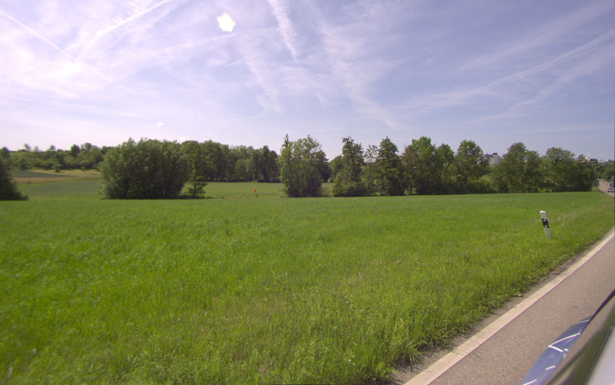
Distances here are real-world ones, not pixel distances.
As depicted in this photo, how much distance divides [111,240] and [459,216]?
15.1 meters

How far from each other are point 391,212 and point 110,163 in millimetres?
52412

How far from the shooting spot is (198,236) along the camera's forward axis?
365 inches

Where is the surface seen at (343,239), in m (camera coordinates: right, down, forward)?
(1.16, 1.39, 9.14)

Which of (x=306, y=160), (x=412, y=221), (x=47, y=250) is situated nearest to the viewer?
(x=47, y=250)

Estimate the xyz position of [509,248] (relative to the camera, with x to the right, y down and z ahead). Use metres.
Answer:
(4.85, 1.34, 7.47)

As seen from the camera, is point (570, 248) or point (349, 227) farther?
point (349, 227)

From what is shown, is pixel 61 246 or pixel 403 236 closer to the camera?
pixel 61 246

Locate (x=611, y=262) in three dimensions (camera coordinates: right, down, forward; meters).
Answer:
(6.49, 1.49, 6.71)

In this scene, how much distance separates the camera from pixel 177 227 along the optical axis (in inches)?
416

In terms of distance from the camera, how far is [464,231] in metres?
11.3

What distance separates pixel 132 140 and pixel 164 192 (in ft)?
33.5

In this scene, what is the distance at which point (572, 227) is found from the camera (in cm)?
1046

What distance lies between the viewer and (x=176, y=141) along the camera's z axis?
59.7m

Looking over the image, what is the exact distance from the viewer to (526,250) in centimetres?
697

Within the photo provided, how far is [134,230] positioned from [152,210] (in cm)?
1003

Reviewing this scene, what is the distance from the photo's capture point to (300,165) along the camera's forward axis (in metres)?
68.5

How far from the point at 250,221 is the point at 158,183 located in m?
49.0

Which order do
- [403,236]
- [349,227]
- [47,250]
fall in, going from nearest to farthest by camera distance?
[47,250] < [403,236] < [349,227]

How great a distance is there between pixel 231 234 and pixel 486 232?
8604 mm

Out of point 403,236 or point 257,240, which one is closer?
point 257,240

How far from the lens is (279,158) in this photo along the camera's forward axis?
2719 inches

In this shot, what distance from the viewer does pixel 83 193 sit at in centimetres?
6718
